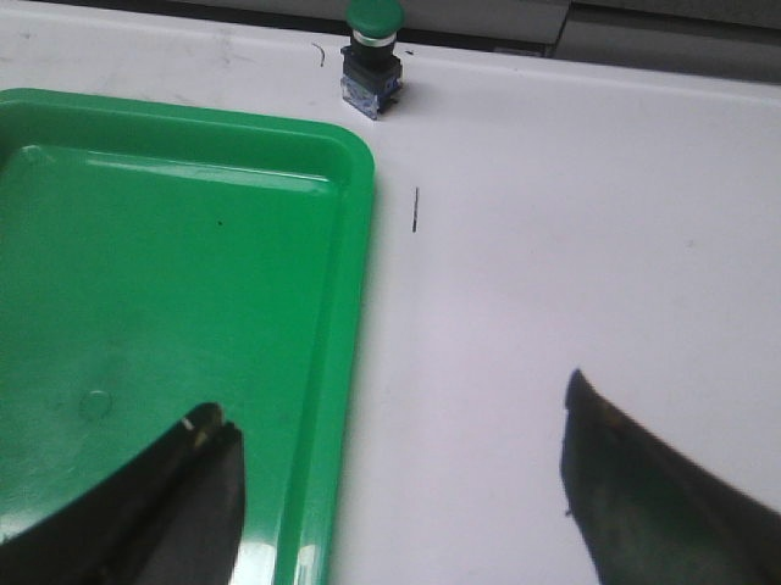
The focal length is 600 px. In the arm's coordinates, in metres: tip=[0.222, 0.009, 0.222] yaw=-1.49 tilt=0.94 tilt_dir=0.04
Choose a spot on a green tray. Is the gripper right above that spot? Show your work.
Green tray: at (183, 244)
Going straight down, the gripper lands at: (380, 580)
Error right in the image: about -0.121 m
Error up in the image: about 0.185 m
Image right, in the arm's axes = (cos(yaw), sin(yaw)) = (cos(-1.49), sin(-1.49)) = (0.081, -0.997)
Image up, in the arm's axes = (-sin(yaw), cos(yaw)) = (0.997, 0.081)
Move = error right * image right + error up * image up = -0.121 * (0.081, -0.997) + 0.185 * (0.997, 0.081) = (0.175, 0.136) m
Target = tip + move = (0.222, 0.009) + (0.175, 0.136) = (0.397, 0.145) m
Length of the move = sqrt(0.175^2 + 0.136^2) = 0.222 m
Lined up (within 0.02 m)? 0.222 >= 0.02, so no
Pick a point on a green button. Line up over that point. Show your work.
Green button: at (370, 21)
Going straight down, the gripper lands at: (380, 580)
Error right in the image: about -0.007 m
Error up in the image: about 0.313 m
Image right, in the arm's axes = (cos(yaw), sin(yaw)) = (cos(-1.49), sin(-1.49)) = (0.081, -0.997)
Image up, in the arm's axes = (-sin(yaw), cos(yaw)) = (0.997, 0.081)
Move = error right * image right + error up * image up = -0.007 * (0.081, -0.997) + 0.313 * (0.997, 0.081) = (0.311, 0.032) m
Target = tip + move = (0.222, 0.009) + (0.311, 0.032) = (0.533, 0.041) m
Length of the move = sqrt(0.311^2 + 0.032^2) = 0.313 m
Lined up already (within 0.02 m)? 0.313 >= 0.02, so no
